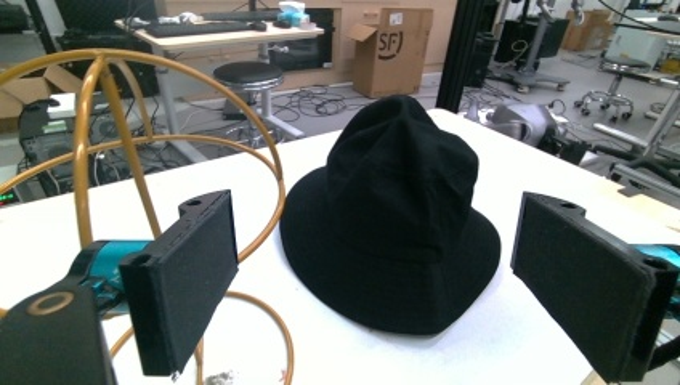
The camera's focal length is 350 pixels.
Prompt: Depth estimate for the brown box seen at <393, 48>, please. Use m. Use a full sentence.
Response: The depth at the brown box seen at <393, 48> is 2.62 m.

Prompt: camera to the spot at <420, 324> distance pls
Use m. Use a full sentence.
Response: The camera is separated from the spot at <420, 324> by 0.33 m.

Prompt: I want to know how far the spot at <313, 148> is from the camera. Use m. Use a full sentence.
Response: The picture puts the spot at <313, 148> at a depth of 0.65 m.

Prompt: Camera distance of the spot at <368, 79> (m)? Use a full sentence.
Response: From the look of it, the spot at <368, 79> is 2.78 m from the camera.

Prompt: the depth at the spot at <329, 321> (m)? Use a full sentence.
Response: From where the picture was taken, the spot at <329, 321> is about 0.34 m away.

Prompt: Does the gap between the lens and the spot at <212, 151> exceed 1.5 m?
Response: yep

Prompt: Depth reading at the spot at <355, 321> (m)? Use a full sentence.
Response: The picture puts the spot at <355, 321> at a depth of 0.34 m.

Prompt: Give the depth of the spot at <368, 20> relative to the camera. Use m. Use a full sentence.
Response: The camera's distance to the spot at <368, 20> comes out to 2.79 m.

